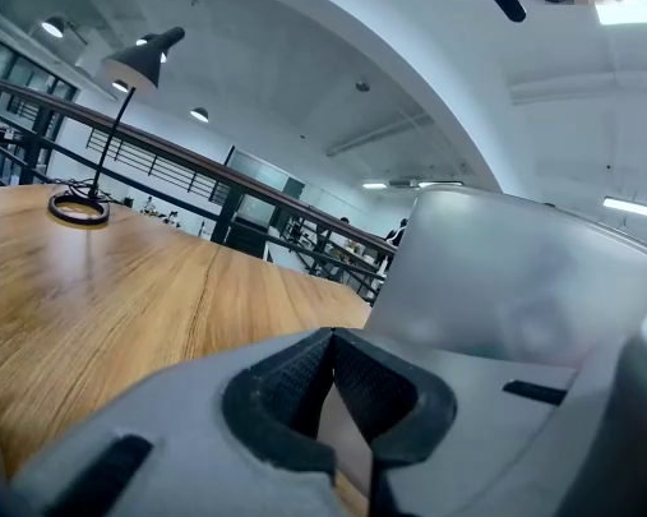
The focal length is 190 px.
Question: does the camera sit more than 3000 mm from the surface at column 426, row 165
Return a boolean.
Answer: true

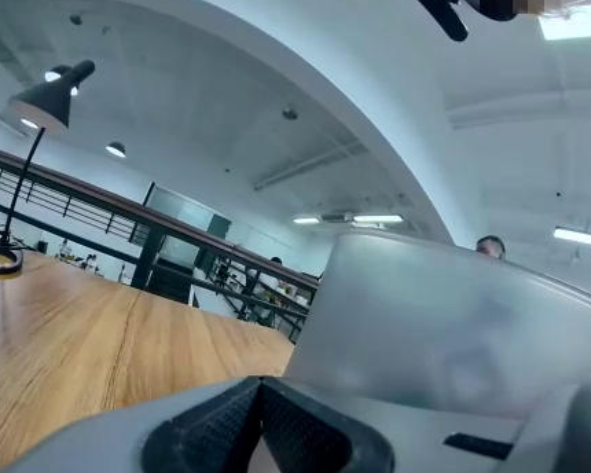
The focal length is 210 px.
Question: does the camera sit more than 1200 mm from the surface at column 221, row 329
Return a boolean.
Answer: false

